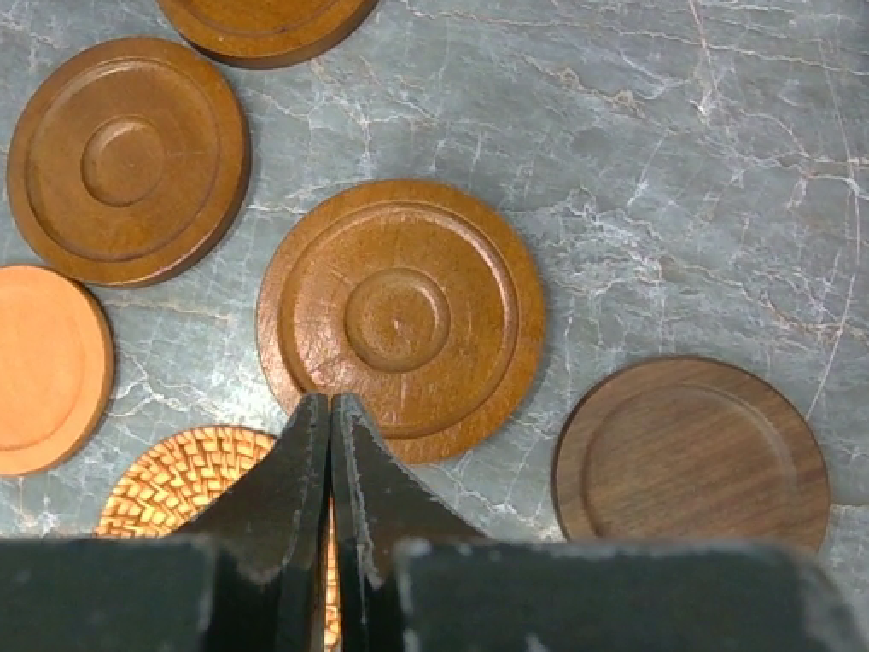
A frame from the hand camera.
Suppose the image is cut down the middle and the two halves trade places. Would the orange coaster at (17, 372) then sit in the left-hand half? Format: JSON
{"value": "no"}
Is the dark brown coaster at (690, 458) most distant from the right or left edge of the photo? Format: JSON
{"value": "left"}
